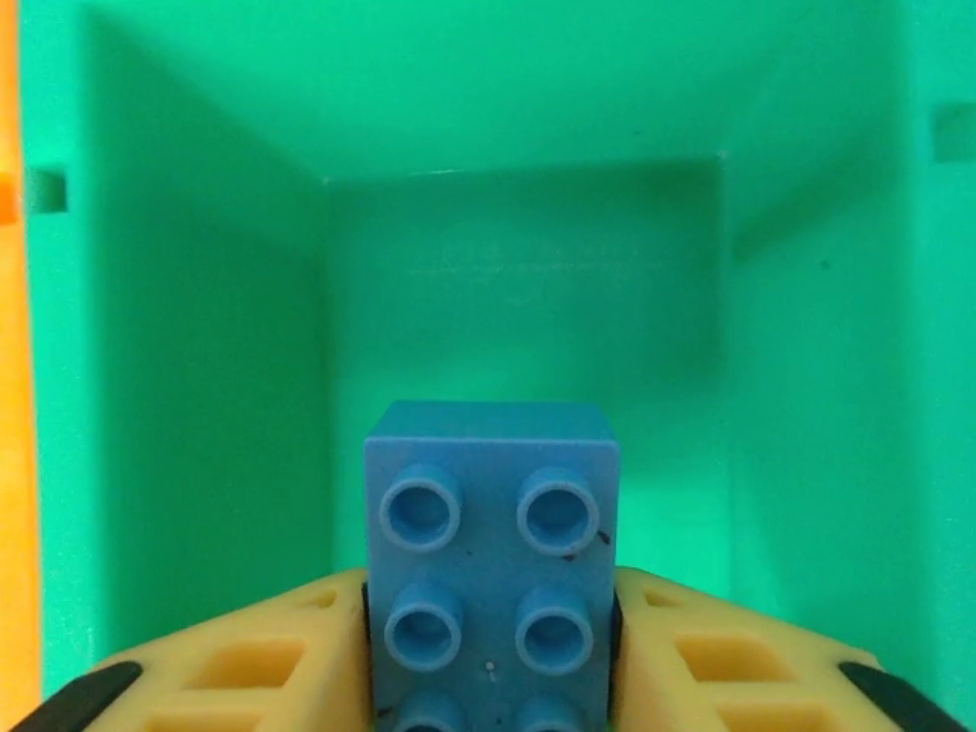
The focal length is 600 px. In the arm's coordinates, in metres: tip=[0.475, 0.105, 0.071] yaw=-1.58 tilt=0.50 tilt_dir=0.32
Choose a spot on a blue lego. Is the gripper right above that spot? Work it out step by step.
Blue lego: pixel (491, 534)
Where the gripper would land: (492, 599)
Offset right in the image ≈ 0.003 m
Offset up in the image ≈ 0.015 m
Image right, in the arm's axes = (cos(yaw), sin(yaw)) = (cos(-1.58), sin(-1.58)) = (-0.009, -1.000)
Image up, in the arm's axes = (-sin(yaw), cos(yaw)) = (1.000, -0.009)
Move = offset right × image right + offset up × image up = 0.003 × (-0.009, -1.000) + 0.015 × (1.000, -0.009) = (0.015, -0.003) m
Goal = tip + move = (0.475, 0.105) + (0.015, -0.003) = (0.490, 0.102) m
Length of the move = √(0.015² + (-0.003)²) = 0.015 m
Lined up (within 0.02 m)? 0.015 < 0.02, so yes
